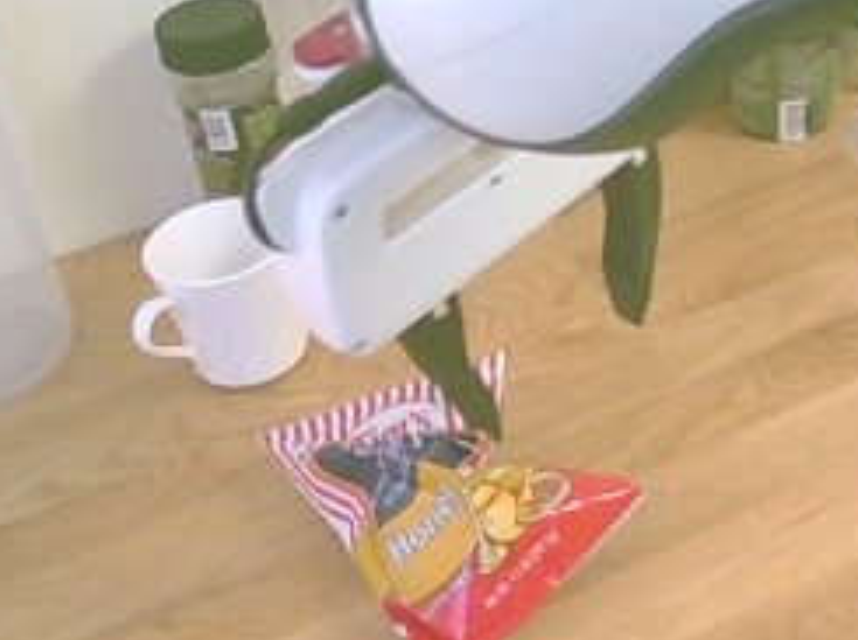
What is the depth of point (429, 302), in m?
0.499
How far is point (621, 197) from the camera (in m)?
0.576
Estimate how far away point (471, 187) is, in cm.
48.9
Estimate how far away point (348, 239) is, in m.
0.456
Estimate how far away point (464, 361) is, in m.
0.539
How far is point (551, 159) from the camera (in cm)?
51.3
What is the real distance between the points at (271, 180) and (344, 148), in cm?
2.7
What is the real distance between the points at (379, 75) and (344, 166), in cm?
3.3
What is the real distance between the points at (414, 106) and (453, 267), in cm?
6.4
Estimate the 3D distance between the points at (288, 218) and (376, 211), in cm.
2.8
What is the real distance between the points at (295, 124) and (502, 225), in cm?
9.6
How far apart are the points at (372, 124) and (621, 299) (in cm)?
19.5
